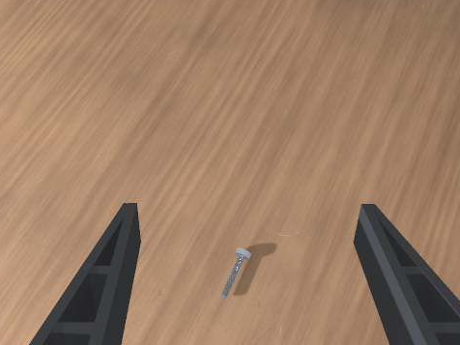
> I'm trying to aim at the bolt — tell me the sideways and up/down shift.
left 0.1 cm and down 6.9 cm
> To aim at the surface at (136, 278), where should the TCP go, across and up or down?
left 4.7 cm and down 7.5 cm
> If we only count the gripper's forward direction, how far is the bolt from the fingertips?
5.0 cm
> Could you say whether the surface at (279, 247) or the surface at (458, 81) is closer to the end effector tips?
the surface at (279, 247)
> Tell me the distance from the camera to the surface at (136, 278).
21.9 cm
